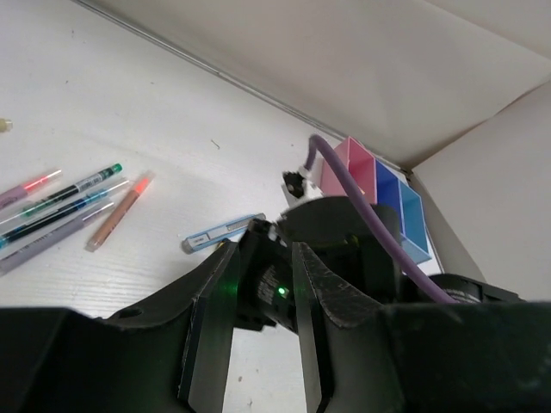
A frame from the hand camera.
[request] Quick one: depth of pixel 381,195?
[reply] Its depth is about 0.712 meters.
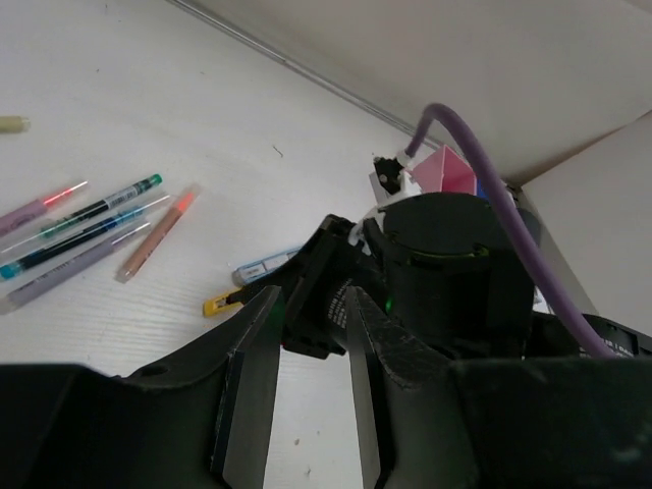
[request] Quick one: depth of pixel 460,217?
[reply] Its depth is about 0.180 meters.
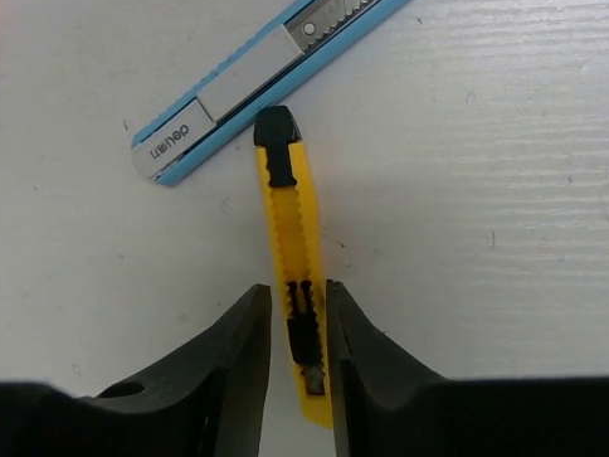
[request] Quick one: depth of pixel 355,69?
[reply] Its depth is about 0.142 meters.
